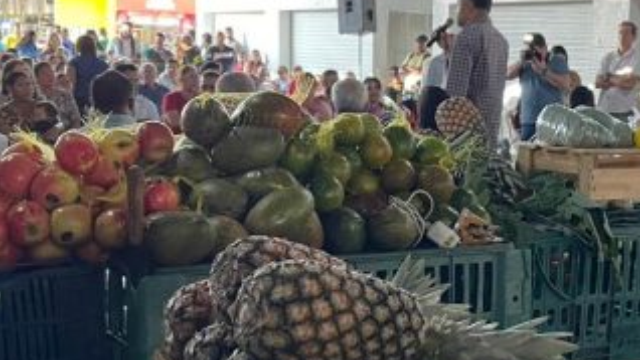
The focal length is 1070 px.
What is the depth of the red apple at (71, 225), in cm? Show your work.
Edge pixels: (71, 203), (71, 246)
Physical size ≈ 12.9 cm
Size in the image = 246 − 203 = 43 px
Distance = focal length × physical size / size in the image = 1070 × 12.9 / 43 = 321.0 cm
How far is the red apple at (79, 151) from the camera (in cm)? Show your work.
Edge pixels: (76, 131), (76, 176)
Physical size ≈ 14.3 cm
Size in the image = 176 − 131 = 45 px
Distance = focal length × physical size / size in the image = 1070 × 14.3 / 45 = 340.0 cm
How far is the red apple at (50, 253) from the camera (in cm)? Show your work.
Edge pixels: (28, 255), (66, 251)
Physical size ≈ 11.5 cm
Size in the image = √((66 − 28)² + (255 − 251)²) = 38 px
Distance = focal length × physical size / size in the image = 1070 × 11.5 / 38 = 323.8 cm
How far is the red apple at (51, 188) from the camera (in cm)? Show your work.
Edge pixels: (29, 188), (80, 188)
Physical size ≈ 15.4 cm
Size in the image = 80 − 29 = 51 px
Distance = focal length × physical size / size in the image = 1070 × 15.4 / 51 = 323.1 cm
